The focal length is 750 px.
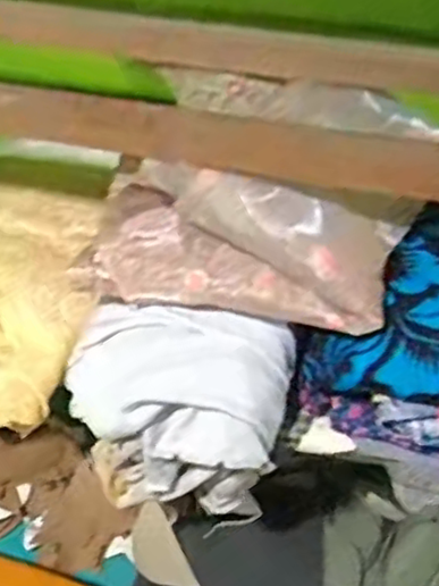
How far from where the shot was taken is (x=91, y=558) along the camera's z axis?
819mm

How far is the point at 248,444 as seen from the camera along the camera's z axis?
1.831 ft

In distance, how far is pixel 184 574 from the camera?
0.78 meters

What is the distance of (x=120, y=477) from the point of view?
65.8 centimetres

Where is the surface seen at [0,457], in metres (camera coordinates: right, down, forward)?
(-0.269, 0.202, 0.893)

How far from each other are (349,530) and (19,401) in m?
0.41

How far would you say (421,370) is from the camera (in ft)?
1.76

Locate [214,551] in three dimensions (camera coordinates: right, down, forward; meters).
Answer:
(-0.005, 0.284, 0.794)

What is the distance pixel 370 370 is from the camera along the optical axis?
55.3cm

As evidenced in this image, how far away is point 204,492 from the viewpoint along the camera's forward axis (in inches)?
25.51

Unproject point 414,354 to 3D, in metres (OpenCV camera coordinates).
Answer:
(0.138, 0.046, 0.543)

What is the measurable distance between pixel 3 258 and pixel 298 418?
0.30 metres

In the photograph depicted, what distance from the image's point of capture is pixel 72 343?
2.078 feet

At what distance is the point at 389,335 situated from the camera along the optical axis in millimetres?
553
